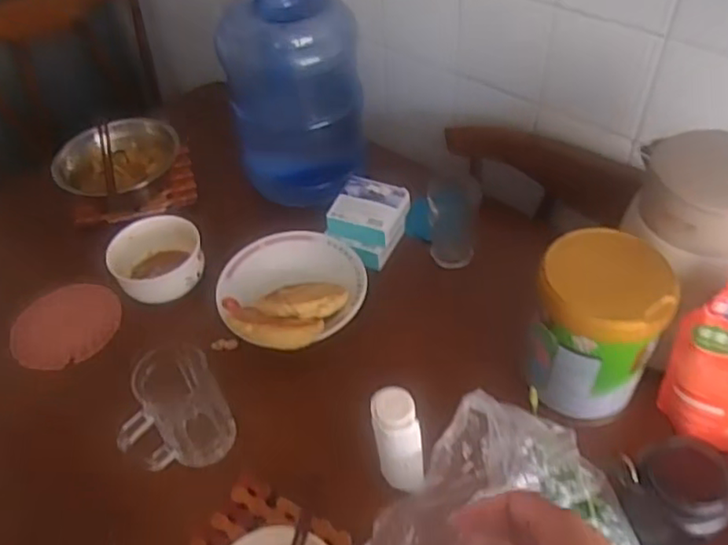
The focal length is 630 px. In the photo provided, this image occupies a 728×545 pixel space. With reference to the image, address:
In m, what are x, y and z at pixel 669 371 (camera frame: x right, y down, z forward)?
(0.341, 0.110, 0.704)

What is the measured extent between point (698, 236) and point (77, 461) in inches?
42.69

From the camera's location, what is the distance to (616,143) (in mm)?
958

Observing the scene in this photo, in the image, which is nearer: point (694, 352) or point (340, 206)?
point (694, 352)

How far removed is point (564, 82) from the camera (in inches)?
37.81

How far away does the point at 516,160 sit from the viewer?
1048 millimetres

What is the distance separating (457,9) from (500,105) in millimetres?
171

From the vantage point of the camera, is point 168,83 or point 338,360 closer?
point 338,360

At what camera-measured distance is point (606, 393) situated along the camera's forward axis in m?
0.69

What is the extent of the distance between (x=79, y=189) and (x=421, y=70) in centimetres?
64.5

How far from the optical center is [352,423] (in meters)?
0.77

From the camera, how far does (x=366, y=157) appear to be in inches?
45.02

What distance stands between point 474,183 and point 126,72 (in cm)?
140.2

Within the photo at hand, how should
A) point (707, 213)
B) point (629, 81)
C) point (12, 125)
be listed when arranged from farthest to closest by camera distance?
point (12, 125) → point (629, 81) → point (707, 213)

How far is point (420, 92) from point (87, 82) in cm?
123.1

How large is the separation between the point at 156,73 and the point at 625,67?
1440 mm

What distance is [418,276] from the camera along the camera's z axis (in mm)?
912

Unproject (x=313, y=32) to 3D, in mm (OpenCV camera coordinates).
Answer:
(-74, -352, 923)

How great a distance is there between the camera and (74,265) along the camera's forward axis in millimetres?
2025

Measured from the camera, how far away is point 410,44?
1130 millimetres

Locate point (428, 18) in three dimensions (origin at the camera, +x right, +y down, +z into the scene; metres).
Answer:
(0.110, -0.433, 1.072)

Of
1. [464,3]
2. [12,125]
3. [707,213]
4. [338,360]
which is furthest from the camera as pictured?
[12,125]
